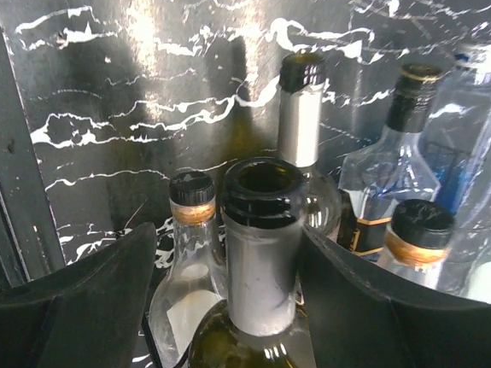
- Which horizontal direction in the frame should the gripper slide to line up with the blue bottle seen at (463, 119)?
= right
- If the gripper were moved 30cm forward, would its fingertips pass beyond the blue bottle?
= yes
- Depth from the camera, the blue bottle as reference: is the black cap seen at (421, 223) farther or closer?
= closer
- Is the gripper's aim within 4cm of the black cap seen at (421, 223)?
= no
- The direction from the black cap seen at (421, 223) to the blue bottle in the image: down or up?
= up
